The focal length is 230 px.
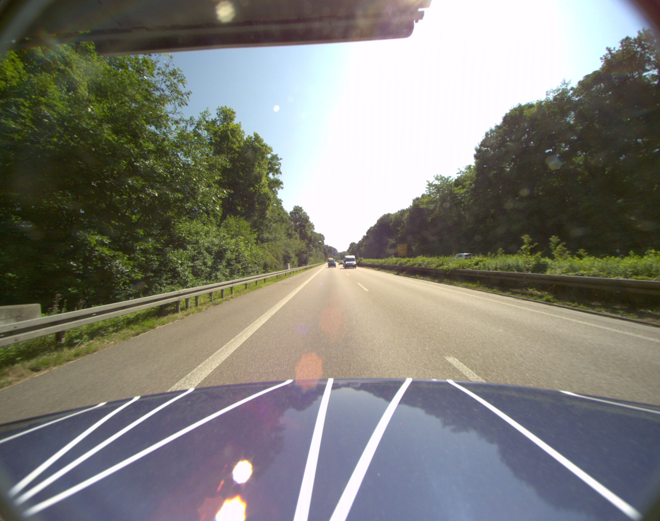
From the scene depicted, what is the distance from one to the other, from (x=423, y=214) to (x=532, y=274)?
5629cm

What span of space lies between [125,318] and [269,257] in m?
18.5

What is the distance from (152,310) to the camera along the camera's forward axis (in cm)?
623

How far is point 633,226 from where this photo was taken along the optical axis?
714 inches

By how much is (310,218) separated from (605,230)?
226 feet

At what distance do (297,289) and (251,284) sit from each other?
431 cm

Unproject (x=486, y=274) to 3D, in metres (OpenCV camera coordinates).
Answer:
(7.27, 0.52, 10.83)

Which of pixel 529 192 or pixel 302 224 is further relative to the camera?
pixel 302 224

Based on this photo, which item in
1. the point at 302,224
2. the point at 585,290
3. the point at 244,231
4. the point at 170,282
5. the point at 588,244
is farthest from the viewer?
the point at 302,224

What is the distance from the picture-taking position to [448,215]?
53.6 meters

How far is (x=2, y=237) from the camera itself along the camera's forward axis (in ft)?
19.8

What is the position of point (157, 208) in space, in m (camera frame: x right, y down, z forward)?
(-7.58, -2.36, 10.14)

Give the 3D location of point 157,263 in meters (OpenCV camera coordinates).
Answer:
(-6.88, 0.04, 9.19)

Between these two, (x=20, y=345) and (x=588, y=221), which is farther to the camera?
(x=588, y=221)

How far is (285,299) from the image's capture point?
10273 mm

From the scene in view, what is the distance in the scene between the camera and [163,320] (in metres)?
6.99

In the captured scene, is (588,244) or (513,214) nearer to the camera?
(588,244)

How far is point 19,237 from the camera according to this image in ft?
20.9

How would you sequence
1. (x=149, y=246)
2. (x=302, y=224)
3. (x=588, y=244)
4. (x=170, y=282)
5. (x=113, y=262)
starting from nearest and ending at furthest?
1. (x=113, y=262)
2. (x=149, y=246)
3. (x=170, y=282)
4. (x=588, y=244)
5. (x=302, y=224)

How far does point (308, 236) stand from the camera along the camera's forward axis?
75.5m

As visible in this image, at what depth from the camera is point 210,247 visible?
1426 cm

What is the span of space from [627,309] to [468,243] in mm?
39606

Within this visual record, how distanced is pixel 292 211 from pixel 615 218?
68490 millimetres
